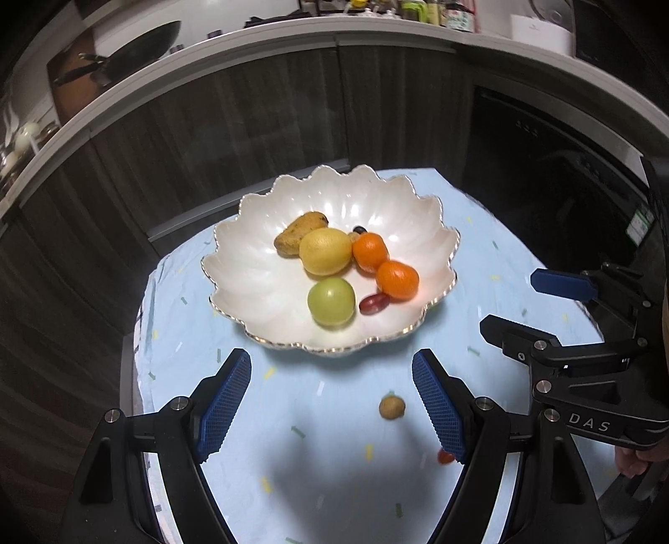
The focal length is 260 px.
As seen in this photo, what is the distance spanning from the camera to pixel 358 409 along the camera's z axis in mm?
215

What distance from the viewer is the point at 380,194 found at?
34.1 cm

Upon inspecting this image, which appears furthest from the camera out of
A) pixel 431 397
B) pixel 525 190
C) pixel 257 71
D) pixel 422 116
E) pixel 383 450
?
pixel 422 116

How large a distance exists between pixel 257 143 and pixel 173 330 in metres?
0.446

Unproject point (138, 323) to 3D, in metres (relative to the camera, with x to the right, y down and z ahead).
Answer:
(-0.289, 0.057, 0.302)

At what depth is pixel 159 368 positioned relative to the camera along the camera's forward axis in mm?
245

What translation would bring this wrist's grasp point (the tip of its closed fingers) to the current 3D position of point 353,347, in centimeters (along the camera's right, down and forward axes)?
(1.7, 1.2, 5.9)

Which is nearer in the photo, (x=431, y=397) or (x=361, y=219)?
(x=431, y=397)

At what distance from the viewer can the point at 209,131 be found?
441mm

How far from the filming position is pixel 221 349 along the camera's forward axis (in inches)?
10.30

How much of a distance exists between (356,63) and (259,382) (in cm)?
64.2

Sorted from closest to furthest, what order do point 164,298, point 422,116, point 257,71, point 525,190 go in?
point 164,298
point 257,71
point 525,190
point 422,116

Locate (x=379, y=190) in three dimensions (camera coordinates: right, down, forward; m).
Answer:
(0.067, -0.133, 0.340)

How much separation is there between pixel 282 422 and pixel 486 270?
29.6 cm

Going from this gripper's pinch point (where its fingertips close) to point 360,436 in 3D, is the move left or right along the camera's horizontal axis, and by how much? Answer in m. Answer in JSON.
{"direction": "right", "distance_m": 0.026}

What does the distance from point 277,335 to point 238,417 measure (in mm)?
93

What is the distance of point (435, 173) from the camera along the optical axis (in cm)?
41.8

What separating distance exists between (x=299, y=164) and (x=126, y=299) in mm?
694

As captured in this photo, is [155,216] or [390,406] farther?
[155,216]

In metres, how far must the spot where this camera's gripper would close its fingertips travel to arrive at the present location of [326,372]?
0.121

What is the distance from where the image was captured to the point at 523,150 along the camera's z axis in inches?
17.92

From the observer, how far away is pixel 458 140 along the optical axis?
2.130 ft

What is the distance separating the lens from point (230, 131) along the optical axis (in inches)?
18.12

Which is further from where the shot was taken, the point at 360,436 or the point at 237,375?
the point at 360,436

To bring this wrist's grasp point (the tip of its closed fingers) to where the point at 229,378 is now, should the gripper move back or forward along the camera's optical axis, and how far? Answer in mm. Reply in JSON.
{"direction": "back", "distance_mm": 42}

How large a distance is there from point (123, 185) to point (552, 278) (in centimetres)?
74.9

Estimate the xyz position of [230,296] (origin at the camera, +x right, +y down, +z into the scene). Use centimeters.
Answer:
(-10.6, 1.3, 25.5)
